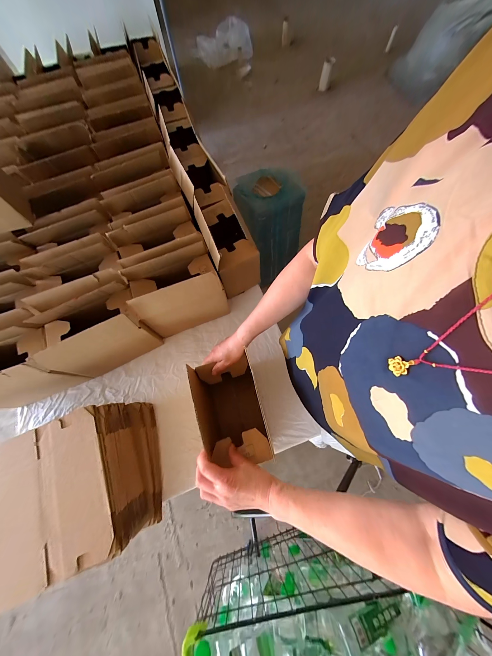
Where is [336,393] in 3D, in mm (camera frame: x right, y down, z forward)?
(134, 97, 320)

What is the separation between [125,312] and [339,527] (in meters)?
0.605

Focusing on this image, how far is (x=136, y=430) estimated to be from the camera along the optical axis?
0.570 m

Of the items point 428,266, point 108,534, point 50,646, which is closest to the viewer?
point 428,266

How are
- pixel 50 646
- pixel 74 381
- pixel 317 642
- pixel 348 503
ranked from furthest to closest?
pixel 50 646, pixel 74 381, pixel 317 642, pixel 348 503

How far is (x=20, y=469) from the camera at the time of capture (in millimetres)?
459

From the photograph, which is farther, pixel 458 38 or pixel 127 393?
pixel 458 38

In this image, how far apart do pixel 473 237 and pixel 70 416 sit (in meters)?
0.699

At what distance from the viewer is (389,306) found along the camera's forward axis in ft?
0.650

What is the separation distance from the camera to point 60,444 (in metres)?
0.476

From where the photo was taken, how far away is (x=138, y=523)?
466 millimetres

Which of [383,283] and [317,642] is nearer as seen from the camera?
[383,283]

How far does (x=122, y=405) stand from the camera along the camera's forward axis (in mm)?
588

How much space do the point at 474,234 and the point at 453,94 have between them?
114 mm

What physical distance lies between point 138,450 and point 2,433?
1.355m

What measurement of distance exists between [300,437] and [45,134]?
4.400 feet

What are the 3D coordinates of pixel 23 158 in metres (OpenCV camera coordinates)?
(-0.754, -0.572, 0.731)

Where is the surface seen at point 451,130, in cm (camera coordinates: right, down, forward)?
(15.9, -15.3, 16.7)

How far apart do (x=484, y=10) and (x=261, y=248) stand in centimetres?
216.1

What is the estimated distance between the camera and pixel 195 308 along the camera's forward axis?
585mm

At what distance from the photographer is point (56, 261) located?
0.573 metres

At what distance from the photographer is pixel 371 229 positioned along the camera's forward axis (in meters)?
0.247

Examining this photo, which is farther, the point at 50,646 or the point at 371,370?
the point at 50,646
